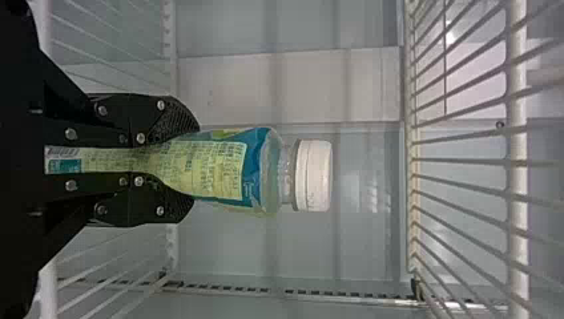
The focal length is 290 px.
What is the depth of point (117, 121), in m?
0.134
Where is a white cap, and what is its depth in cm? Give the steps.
Position in the image: (314, 158)
Edges: (313, 140), (313, 210)
Span in pixels = 210 - 140 = 70 px
Real span ≈ 3.8 cm
Distance = focal length * real span / span in pixels = 290 * 3.8 / 70 = 15.7 cm
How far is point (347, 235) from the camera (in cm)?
35.5
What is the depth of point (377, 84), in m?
0.325
